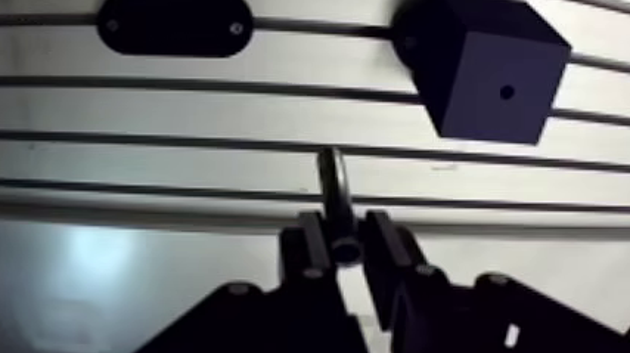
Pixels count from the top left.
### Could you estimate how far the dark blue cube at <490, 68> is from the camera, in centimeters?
The range from the camera to the dark blue cube at <490, 68> is 32.5 cm.

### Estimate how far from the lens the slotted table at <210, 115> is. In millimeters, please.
The distance between the lens and the slotted table at <210, 115> is 411 mm.

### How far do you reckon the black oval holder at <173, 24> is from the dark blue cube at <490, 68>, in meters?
The black oval holder at <173, 24> and the dark blue cube at <490, 68> are 0.198 m apart.

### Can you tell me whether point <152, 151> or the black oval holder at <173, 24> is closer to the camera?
Of point <152, 151> and the black oval holder at <173, 24>, the camera is closer to the black oval holder at <173, 24>.

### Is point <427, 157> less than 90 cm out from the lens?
yes

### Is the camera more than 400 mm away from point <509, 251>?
yes

